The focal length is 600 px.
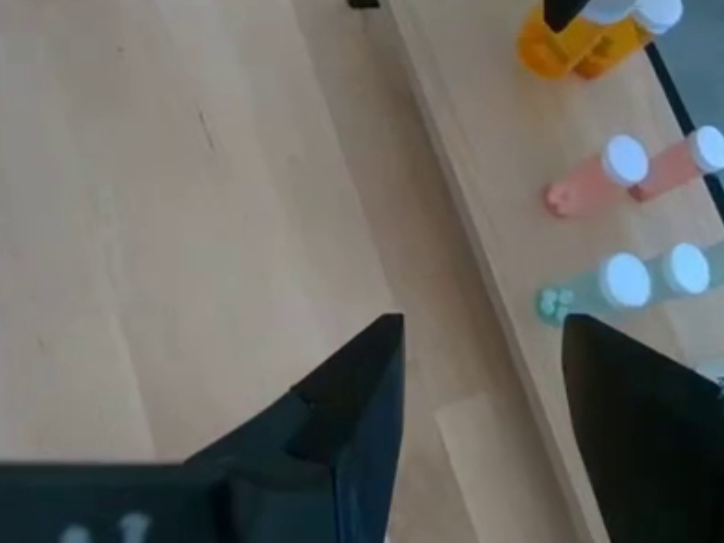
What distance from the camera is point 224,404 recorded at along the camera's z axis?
309mm

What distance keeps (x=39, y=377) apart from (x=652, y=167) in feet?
1.154

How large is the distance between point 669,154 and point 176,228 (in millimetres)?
286

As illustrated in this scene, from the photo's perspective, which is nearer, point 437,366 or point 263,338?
point 263,338

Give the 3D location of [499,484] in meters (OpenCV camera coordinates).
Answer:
(0.079, 0.121, 0.344)

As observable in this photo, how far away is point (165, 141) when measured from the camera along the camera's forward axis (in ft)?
1.102

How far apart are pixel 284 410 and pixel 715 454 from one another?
4.8 centimetres

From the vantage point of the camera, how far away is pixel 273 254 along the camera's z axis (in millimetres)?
338

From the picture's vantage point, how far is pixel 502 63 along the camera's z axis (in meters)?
0.374

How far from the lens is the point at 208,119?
1.141 feet

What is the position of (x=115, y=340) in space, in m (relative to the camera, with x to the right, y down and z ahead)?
(-0.116, 0.032, 0.301)

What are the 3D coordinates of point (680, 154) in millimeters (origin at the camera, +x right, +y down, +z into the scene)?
(187, -69, 339)

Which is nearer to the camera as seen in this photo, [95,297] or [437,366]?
[95,297]

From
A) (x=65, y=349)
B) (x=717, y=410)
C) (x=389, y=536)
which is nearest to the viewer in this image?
(x=717, y=410)

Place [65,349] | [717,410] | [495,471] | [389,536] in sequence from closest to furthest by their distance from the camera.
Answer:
1. [717,410]
2. [65,349]
3. [389,536]
4. [495,471]

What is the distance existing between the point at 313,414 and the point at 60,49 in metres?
0.330

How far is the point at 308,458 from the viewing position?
6.3 centimetres

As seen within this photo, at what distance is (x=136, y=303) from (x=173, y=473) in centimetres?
28.7

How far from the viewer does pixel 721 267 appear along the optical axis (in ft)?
1.104

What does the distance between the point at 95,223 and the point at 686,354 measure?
13.43 inches

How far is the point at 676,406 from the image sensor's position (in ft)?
0.230

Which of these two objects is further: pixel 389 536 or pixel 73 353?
pixel 389 536

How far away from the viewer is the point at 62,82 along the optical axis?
32.7 cm
